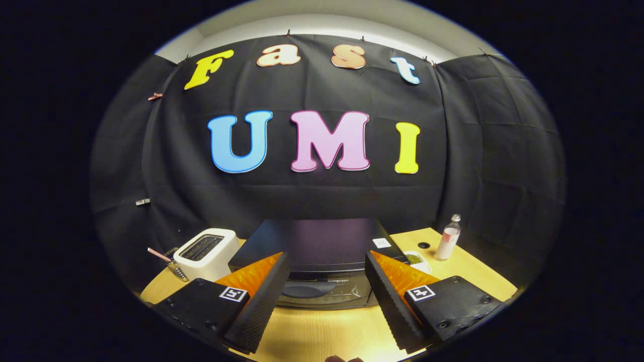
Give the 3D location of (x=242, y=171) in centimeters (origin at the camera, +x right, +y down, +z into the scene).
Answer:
(-37.5, -8.2, 66.6)

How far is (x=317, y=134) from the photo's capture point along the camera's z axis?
69.8 centimetres

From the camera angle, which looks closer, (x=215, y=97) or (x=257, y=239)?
(x=257, y=239)

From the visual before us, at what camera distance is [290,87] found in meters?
0.630

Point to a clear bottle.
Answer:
[448, 238]

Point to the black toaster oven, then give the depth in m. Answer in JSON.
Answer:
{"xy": [322, 251], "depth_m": 0.291}

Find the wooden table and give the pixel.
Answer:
(322, 332)

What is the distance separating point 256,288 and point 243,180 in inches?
27.15

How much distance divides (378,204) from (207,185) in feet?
2.811

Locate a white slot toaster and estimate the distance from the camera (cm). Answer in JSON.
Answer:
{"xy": [207, 251], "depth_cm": 28.6}

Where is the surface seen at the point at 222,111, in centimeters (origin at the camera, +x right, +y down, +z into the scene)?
(-49.3, -41.6, 58.7)

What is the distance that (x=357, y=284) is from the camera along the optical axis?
0.241 metres

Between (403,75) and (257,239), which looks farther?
(403,75)

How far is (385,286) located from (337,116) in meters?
0.765

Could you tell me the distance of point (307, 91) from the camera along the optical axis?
2.131 ft

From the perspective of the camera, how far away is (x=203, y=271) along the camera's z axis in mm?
229

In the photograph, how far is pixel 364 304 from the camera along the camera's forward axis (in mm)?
272

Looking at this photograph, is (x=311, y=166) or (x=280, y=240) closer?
(x=280, y=240)

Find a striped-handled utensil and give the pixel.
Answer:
(169,262)

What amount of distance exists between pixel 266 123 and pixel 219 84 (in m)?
0.423

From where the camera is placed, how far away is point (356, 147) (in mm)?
740

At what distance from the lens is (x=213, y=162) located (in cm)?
62.9
